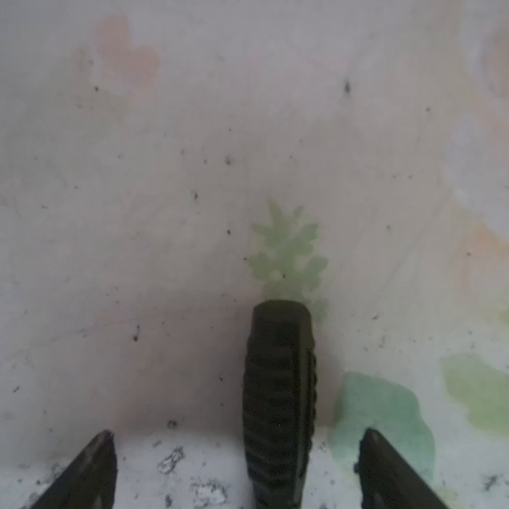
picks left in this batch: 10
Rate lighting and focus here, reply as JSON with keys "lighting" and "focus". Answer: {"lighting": "dim", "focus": "soft"}
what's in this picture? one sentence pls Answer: It's a close view of a pale, speckled surface with faded plant-like prints, with a dark ribbed object at the bottom between two dark gripper tips.
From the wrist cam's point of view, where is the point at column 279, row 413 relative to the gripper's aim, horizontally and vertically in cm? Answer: Right 1.0 centimetres, up 1.9 centimetres
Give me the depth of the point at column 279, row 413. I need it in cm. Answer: 8.4 centimetres
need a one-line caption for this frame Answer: A dark ridged object sits between two gripper fingertips over a pale surface with a faded leaf print.
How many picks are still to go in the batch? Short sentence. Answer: There are 10 picks left in the batch.
